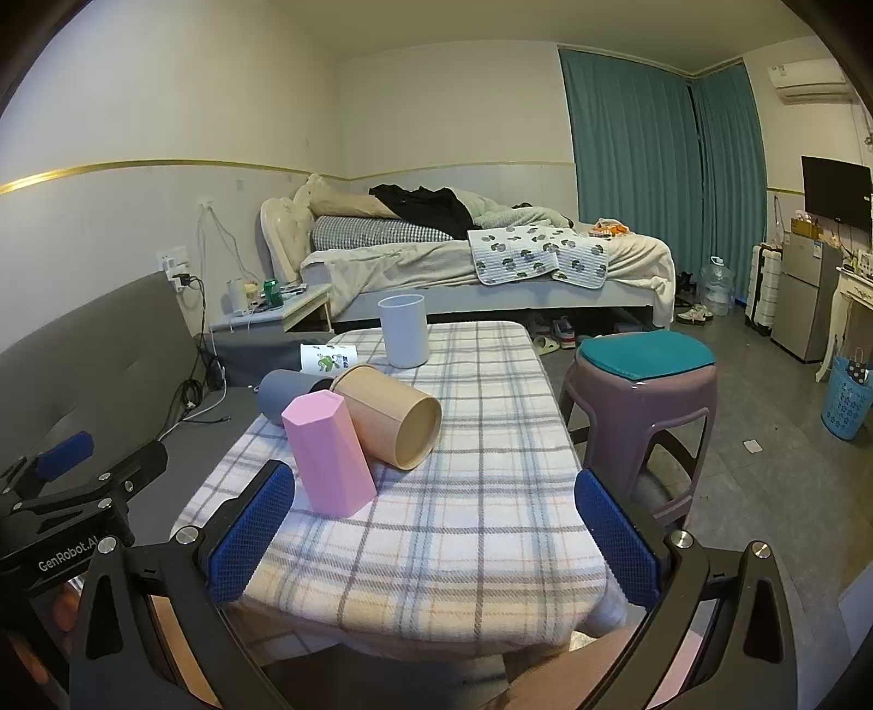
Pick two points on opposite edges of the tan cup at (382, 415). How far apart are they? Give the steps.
Real size ≈ 11.5 cm
Endpoints: (331, 389), (433, 442)
Size in pixels = √((433 − 331)² + (442 − 389)²) = 115 px
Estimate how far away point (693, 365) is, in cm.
50.9
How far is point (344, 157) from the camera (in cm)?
258.9
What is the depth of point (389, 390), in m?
0.303
